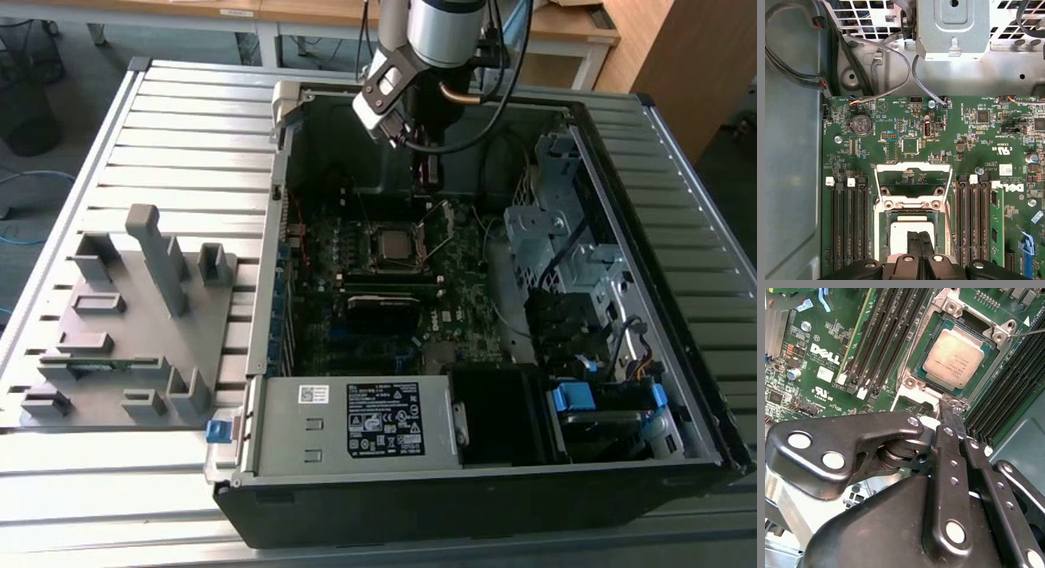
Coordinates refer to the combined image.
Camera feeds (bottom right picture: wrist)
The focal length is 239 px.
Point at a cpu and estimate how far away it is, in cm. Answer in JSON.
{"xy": [954, 359], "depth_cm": 20.1}
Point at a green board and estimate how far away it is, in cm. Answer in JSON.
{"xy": [826, 378], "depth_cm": 21.9}
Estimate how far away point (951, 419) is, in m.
0.142
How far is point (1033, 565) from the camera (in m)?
0.063
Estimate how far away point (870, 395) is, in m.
0.216
